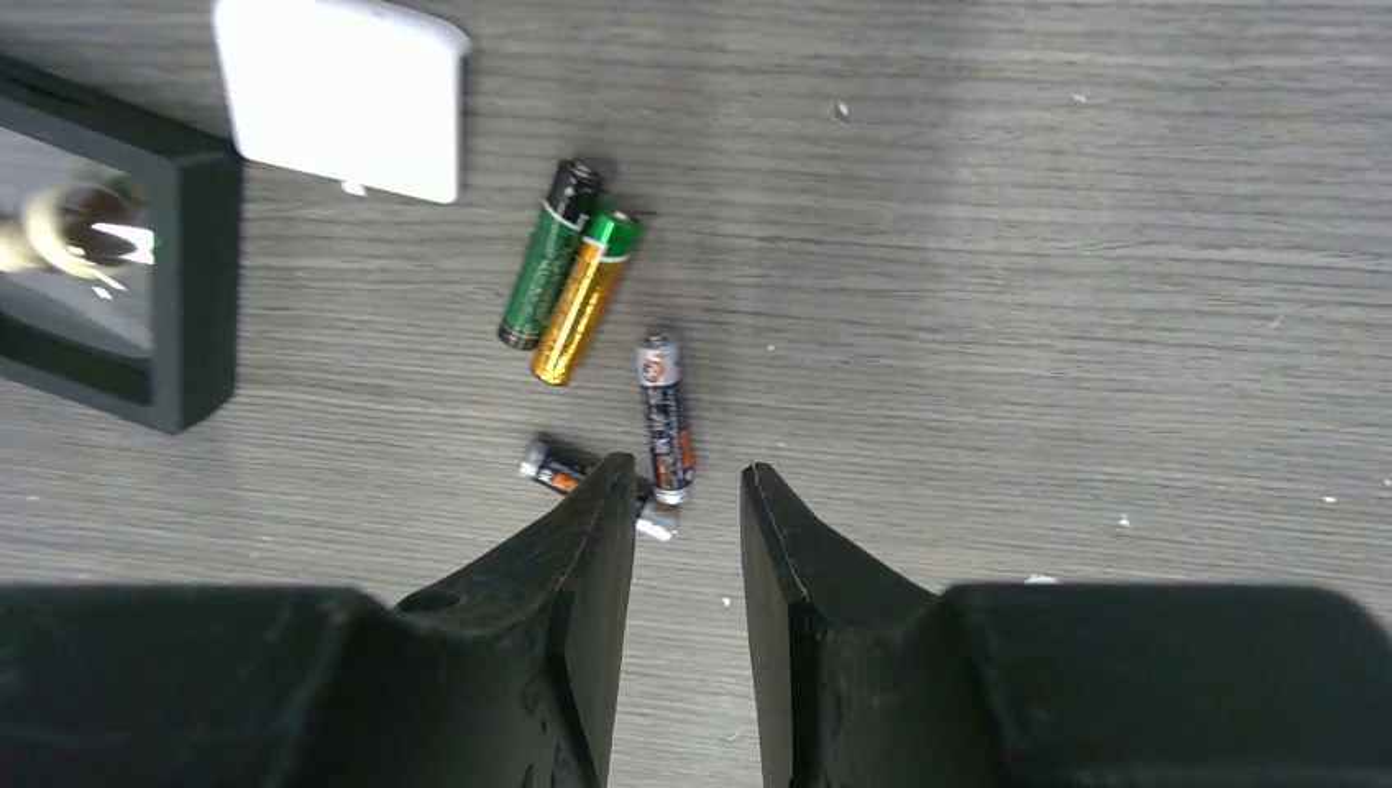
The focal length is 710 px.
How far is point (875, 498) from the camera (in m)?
0.180
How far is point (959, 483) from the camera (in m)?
0.175
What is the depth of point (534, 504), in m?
0.192
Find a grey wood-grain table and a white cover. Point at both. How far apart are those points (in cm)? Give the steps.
Grey wood-grain table: at (1067, 247), depth: about 14.7 cm
White cover: at (342, 91), depth: about 14.4 cm
Offset across the image: about 15.3 cm
Depth offset = 14.7 - 14.4 = 0.3 cm
Distance = sqrt(offset across the image^2 + depth offset^2) = sqrt(15.3^2 + 0.3^2) = 15.3 cm
